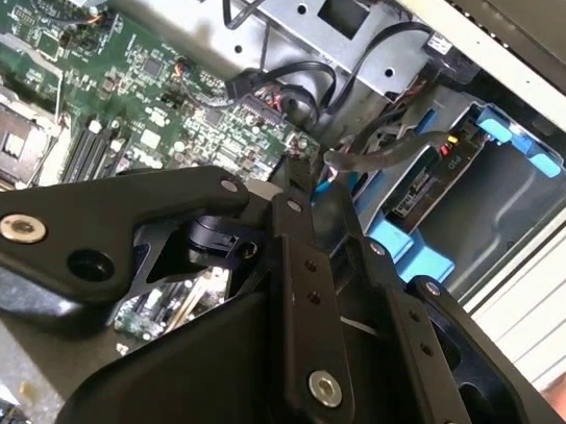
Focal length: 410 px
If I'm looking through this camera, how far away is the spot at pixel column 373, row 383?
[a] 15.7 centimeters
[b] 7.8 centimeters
b
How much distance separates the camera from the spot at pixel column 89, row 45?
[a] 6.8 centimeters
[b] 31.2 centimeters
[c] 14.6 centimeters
b
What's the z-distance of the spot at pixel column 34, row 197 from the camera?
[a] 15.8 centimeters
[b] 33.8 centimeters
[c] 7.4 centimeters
c
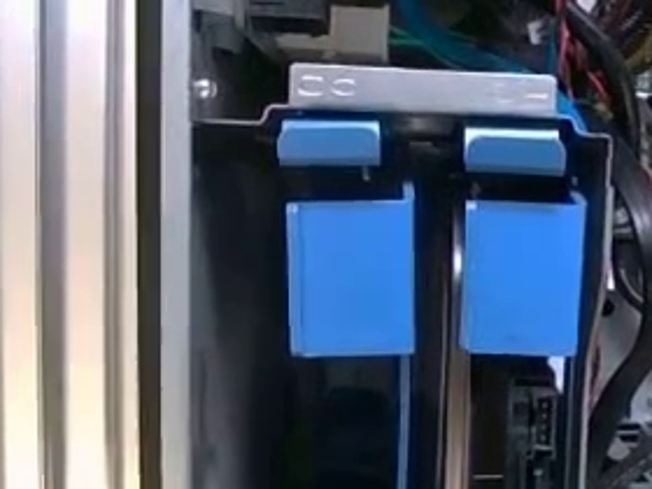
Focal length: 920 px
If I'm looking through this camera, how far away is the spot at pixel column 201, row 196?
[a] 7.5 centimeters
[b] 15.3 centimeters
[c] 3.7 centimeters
b
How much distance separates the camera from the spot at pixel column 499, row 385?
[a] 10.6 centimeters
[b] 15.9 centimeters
b
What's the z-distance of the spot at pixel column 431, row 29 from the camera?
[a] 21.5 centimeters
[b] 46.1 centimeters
a
